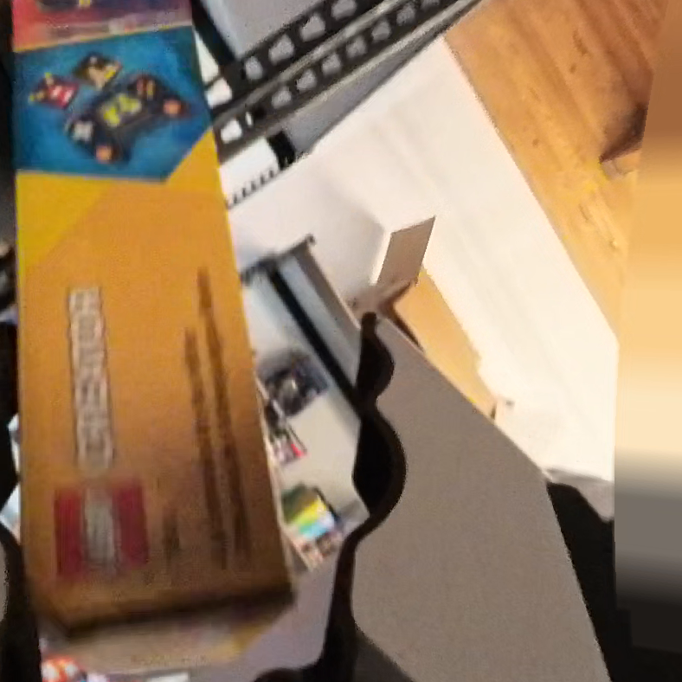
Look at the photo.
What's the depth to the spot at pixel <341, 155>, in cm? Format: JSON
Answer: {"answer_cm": 307.2}
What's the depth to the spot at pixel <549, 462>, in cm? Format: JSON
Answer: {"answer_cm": 294.4}
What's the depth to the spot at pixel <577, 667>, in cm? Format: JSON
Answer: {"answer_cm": 7.2}
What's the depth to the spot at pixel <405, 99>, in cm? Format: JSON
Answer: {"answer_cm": 314.8}
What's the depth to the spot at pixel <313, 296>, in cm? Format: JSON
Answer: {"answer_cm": 254.2}
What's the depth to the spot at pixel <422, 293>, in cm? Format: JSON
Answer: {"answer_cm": 262.4}
